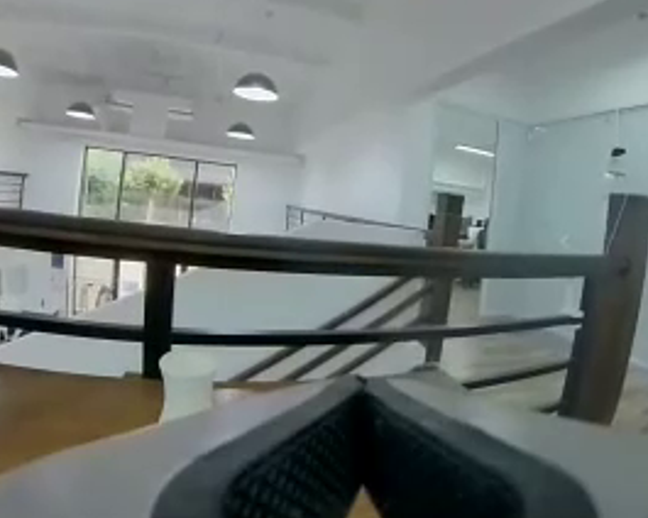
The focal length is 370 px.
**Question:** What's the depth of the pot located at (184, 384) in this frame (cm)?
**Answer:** Around 36.9 centimeters.

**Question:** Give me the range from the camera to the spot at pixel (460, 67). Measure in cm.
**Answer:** Around 231.2 centimeters.

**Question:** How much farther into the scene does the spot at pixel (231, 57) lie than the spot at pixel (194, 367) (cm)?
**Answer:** Around 453.0 centimeters.

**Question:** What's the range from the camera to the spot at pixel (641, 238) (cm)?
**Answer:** Around 124.5 centimeters.

